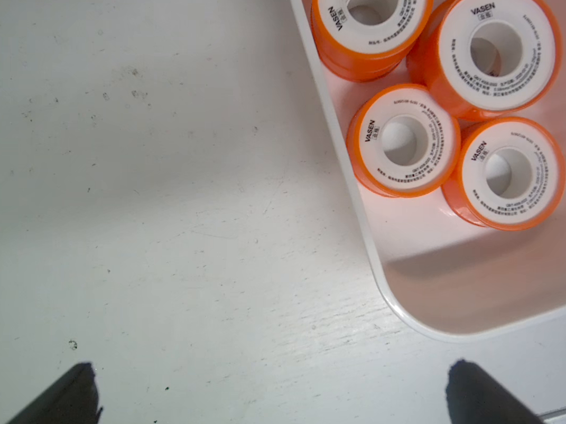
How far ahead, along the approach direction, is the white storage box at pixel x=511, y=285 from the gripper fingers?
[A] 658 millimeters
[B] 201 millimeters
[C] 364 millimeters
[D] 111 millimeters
D
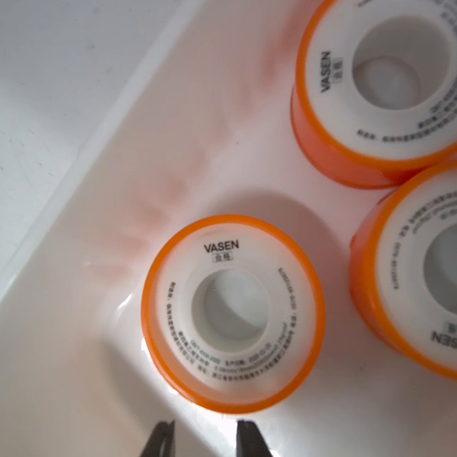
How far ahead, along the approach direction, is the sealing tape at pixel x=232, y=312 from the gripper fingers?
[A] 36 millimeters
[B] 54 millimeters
B
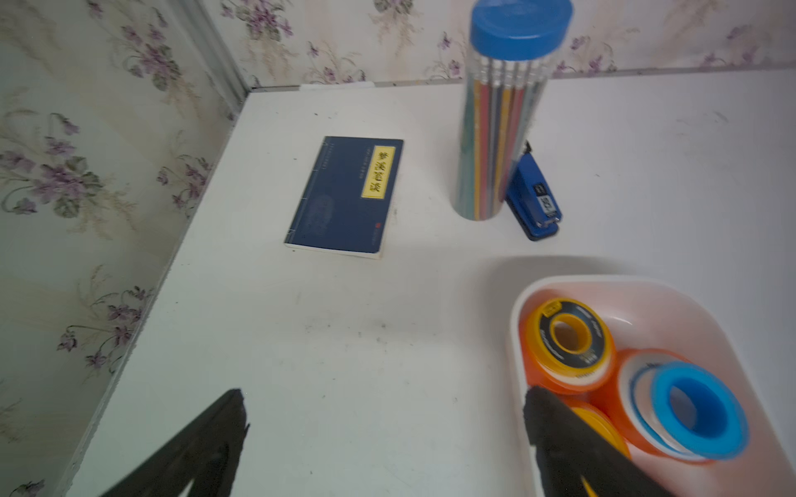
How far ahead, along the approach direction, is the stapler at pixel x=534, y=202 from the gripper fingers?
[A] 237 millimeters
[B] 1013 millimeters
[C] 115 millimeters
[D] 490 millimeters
A
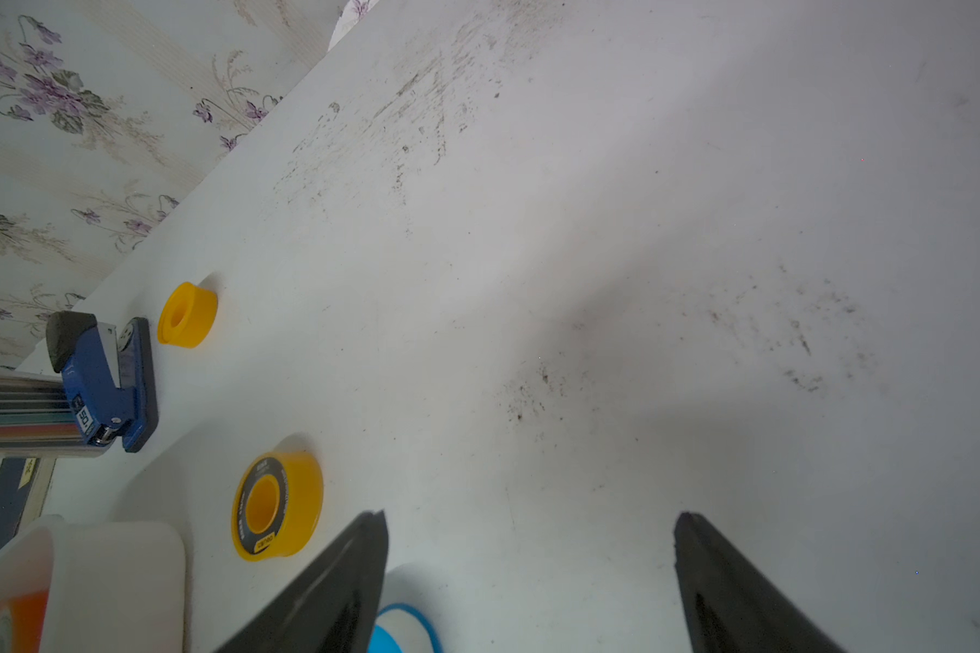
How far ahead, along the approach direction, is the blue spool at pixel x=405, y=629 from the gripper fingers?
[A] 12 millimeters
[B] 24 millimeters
B
